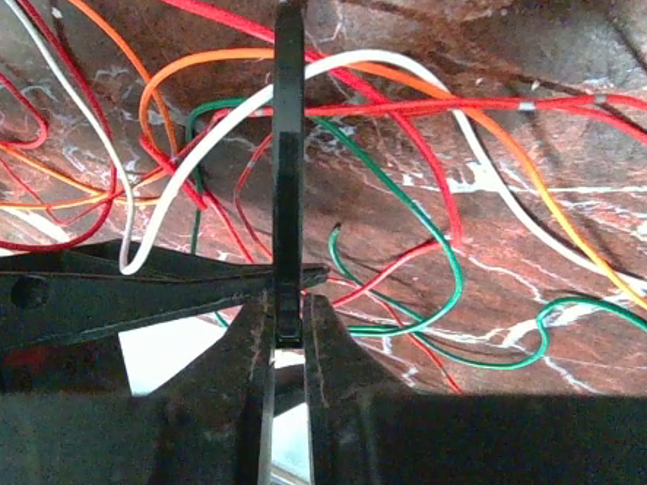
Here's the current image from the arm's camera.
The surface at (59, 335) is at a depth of 0.126 m.
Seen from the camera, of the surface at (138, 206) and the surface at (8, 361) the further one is the surface at (138, 206).
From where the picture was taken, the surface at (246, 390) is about 0.080 m away.
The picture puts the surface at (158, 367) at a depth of 0.423 m.
